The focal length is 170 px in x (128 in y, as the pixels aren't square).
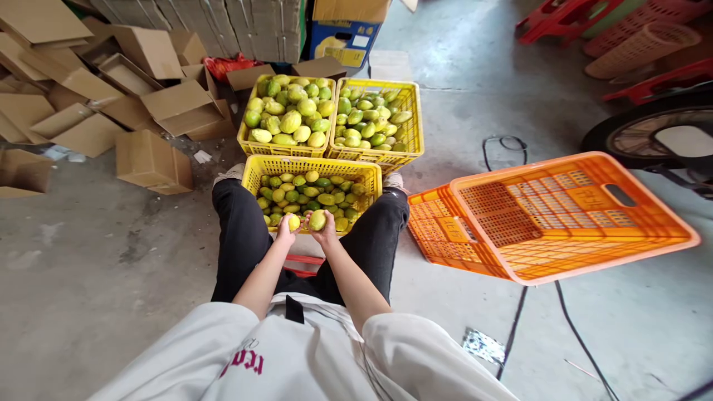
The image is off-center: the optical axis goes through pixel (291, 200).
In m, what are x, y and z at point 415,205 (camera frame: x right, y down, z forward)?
(0.516, 0.026, 0.718)

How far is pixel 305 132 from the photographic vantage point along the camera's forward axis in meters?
0.608

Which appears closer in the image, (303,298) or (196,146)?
(303,298)

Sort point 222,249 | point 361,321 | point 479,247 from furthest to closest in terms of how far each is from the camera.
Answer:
point 479,247 > point 222,249 > point 361,321

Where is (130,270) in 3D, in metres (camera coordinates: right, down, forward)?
(-0.757, 0.433, 0.816)

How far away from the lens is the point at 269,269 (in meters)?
0.376

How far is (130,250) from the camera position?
0.848 m

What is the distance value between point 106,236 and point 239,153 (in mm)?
879

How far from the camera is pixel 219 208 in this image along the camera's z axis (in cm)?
45.6

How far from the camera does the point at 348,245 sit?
44.4 centimetres

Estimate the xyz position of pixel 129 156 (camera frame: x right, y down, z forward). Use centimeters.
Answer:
(-62.8, -22.6, 67.2)

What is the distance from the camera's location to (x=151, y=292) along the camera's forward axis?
2.521 ft

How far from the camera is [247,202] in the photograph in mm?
435

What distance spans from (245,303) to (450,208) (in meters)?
0.694

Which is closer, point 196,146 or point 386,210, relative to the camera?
point 386,210

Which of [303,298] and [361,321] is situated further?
[303,298]

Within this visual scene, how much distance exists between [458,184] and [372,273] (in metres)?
0.487

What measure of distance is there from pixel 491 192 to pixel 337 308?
110.3 centimetres

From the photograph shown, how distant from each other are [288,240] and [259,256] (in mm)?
101

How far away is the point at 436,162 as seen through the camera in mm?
910

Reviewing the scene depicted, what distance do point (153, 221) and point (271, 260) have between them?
807 mm

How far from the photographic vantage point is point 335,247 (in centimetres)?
43.3

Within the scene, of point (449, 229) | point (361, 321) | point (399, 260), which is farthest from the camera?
point (399, 260)
